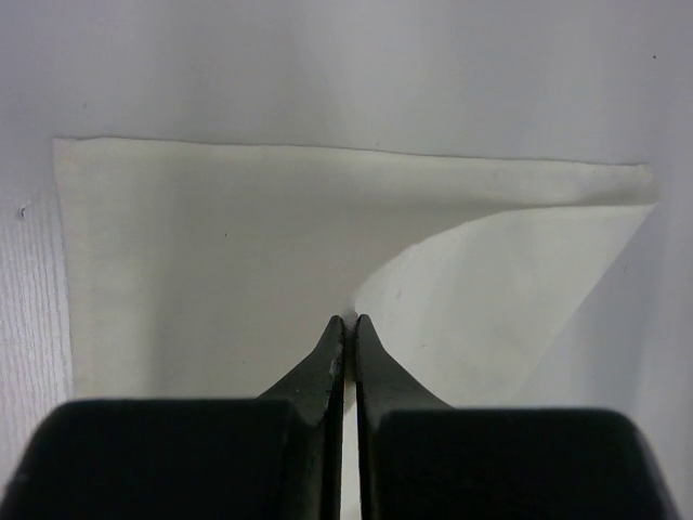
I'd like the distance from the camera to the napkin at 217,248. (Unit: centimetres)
24.1cm.
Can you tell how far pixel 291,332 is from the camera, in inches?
10.8in.
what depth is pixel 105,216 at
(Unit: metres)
0.212m.
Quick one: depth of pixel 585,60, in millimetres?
345mm.
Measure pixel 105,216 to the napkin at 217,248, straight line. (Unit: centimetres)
5.8cm.
